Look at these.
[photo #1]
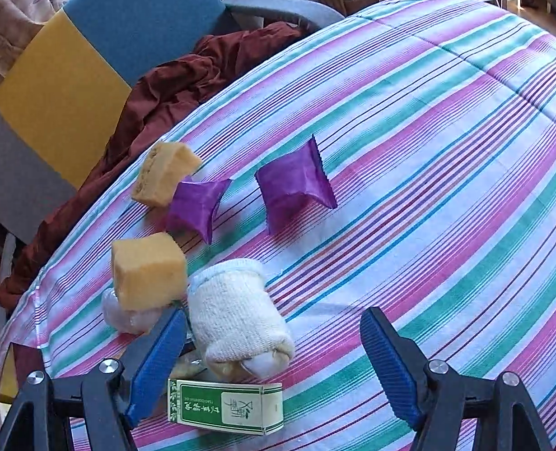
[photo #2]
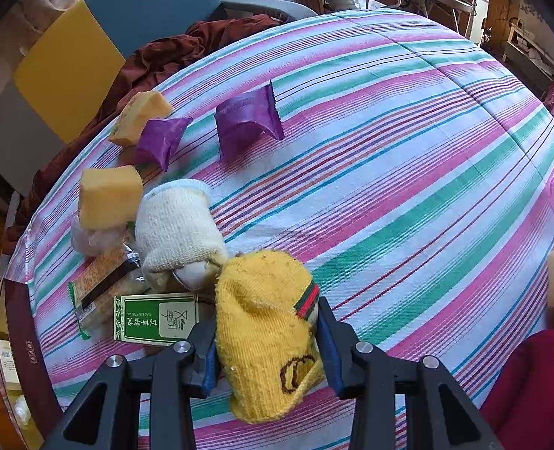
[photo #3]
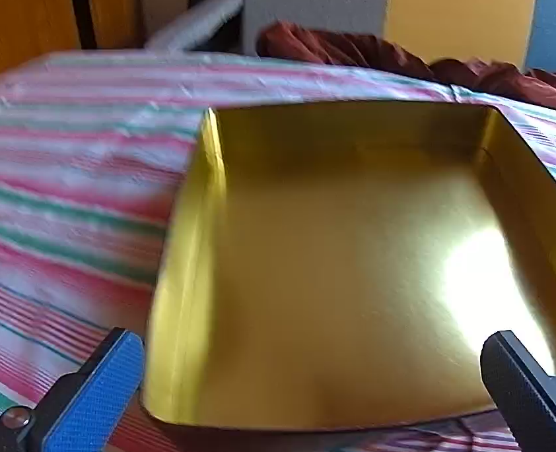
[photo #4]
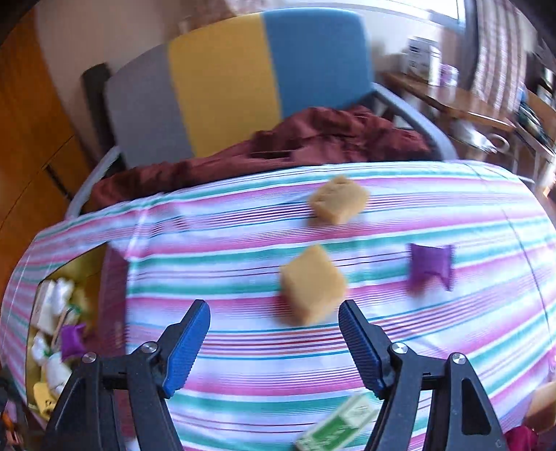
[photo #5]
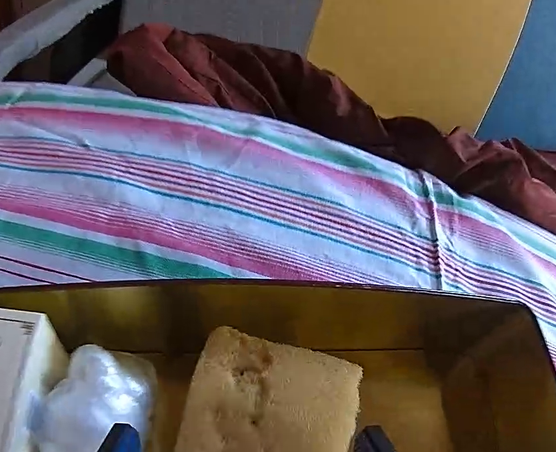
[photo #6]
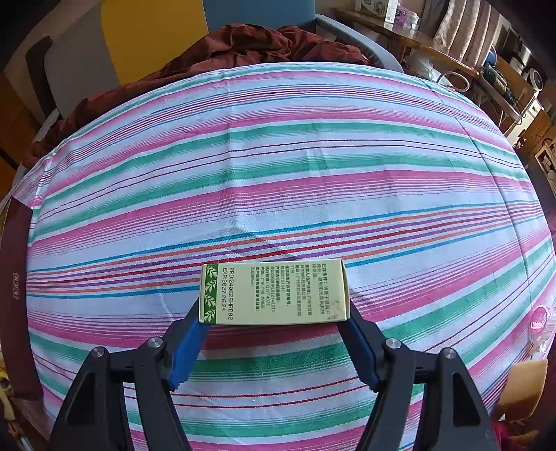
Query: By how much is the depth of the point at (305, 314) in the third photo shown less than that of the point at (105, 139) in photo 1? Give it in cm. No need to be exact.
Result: 47 cm
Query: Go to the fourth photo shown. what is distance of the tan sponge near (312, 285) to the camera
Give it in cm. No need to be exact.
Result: 21 cm
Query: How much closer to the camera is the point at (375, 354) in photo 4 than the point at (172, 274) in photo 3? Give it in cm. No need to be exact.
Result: 17 cm
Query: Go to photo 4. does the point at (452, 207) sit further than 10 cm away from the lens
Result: yes
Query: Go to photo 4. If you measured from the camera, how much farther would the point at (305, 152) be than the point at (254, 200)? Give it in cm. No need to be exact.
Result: 9 cm
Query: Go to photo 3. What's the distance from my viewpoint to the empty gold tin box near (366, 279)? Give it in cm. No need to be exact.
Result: 27 cm
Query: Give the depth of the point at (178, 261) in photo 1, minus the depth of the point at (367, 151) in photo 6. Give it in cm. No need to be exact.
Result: 3 cm
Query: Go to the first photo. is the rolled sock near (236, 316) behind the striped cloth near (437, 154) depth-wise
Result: no
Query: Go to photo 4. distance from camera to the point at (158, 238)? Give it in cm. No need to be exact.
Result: 32 cm
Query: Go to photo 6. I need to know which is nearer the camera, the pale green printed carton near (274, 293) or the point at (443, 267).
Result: the pale green printed carton near (274, 293)
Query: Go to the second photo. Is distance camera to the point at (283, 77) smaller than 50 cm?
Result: yes
